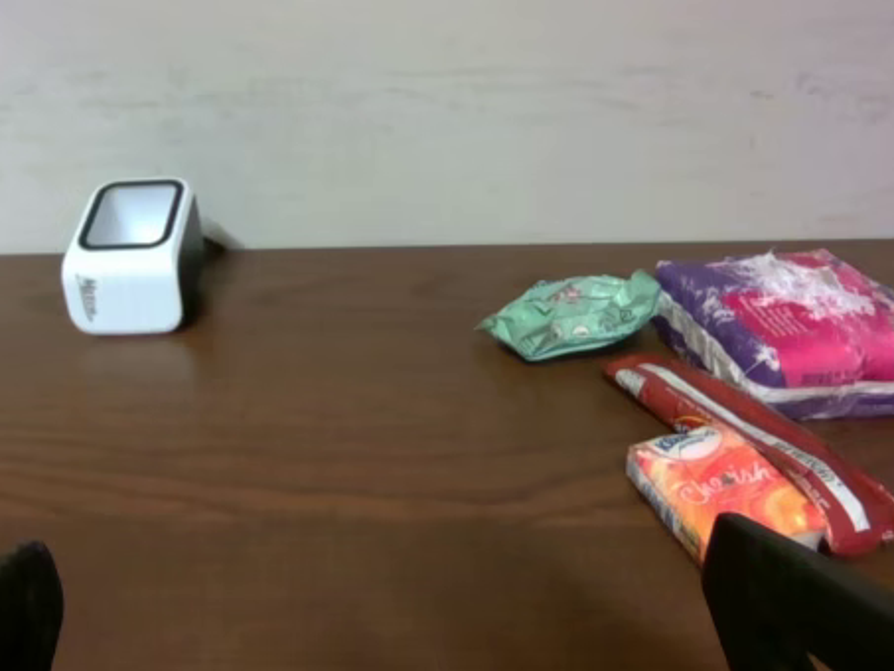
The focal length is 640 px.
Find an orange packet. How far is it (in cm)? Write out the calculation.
Position in the image: (701, 474)
Opposite edges: (681, 539), (762, 458)
Span in the image = sqrt((762 - 681)^2 + (539 - 458)^2) = 115 px
Real span: about 5.5 cm
Depth = focal length * real span / span in the image = 640 * 5.5 / 115 = 30.6 cm
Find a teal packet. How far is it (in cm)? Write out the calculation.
Position in the image: (575, 314)
Opposite edges: (489, 332), (655, 297)
Span in the image = sqrt((655 - 489)^2 + (332 - 297)^2) = 170 px
Real span: about 10.8 cm
Depth = focal length * real span / span in the image = 640 * 10.8 / 170 = 40.7 cm
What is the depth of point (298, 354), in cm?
46.1
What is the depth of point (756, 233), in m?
0.583
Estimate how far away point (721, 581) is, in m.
0.091
